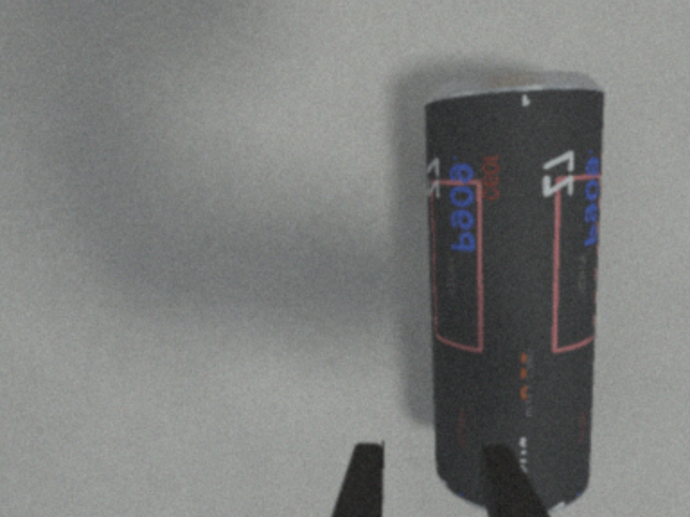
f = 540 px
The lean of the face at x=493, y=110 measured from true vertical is 80 degrees.
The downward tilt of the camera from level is 69 degrees.
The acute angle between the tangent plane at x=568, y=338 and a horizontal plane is 39 degrees.
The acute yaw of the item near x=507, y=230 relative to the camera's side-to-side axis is 86 degrees.
